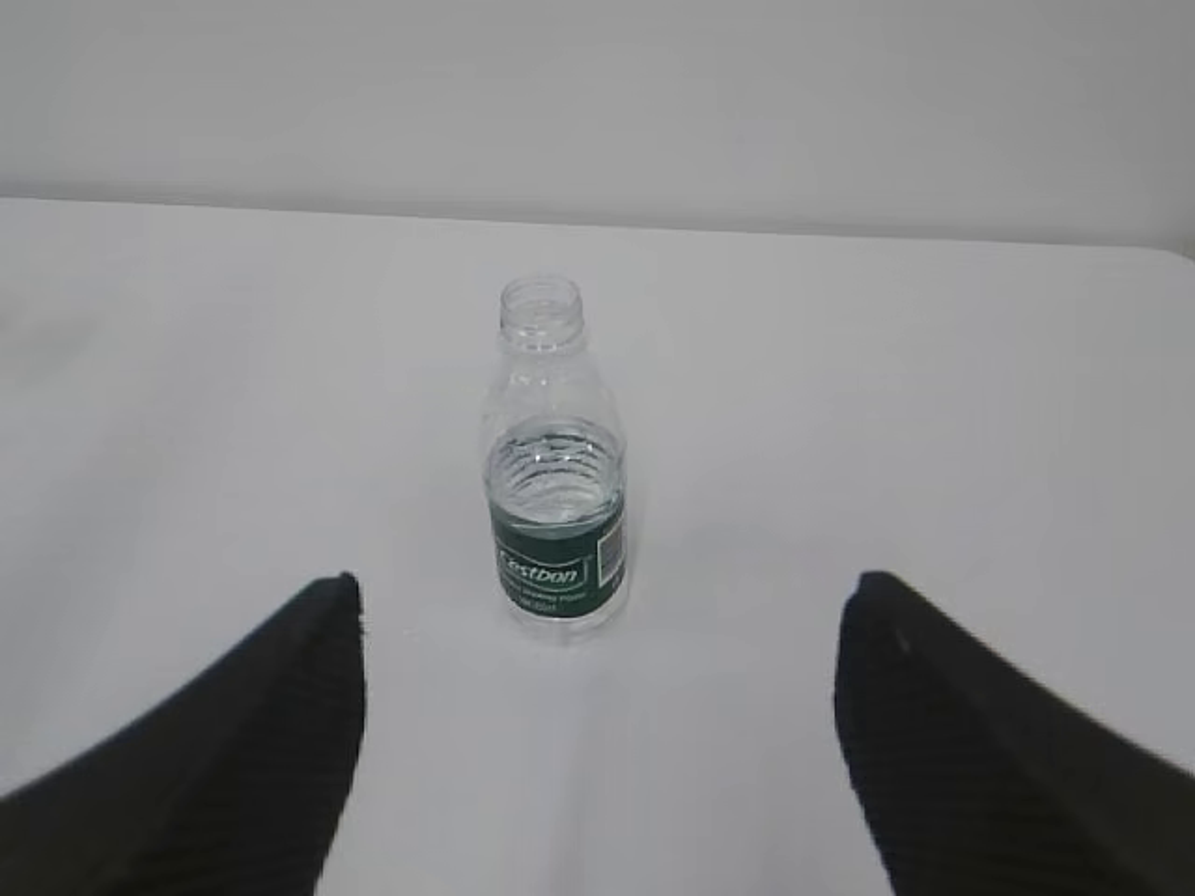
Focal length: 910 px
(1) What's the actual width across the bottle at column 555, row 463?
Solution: 0.057 metres or so.
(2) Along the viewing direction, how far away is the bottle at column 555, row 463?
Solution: I'd say 0.351 metres.
